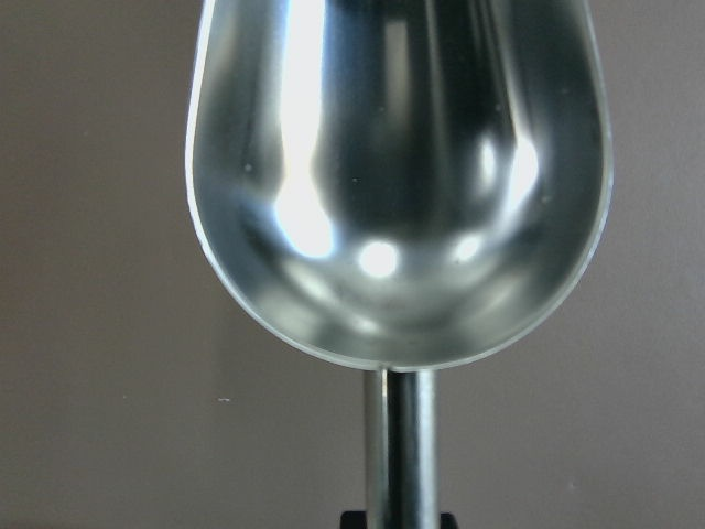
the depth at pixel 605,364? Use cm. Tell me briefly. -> 26.7 cm or so.
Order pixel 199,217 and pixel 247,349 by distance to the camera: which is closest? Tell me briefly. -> Pixel 199,217 is closer to the camera.
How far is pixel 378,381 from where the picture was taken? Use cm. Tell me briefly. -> It's roughly 11.0 cm from the lens.
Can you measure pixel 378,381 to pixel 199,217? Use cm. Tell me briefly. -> It comes to 5.5 cm.
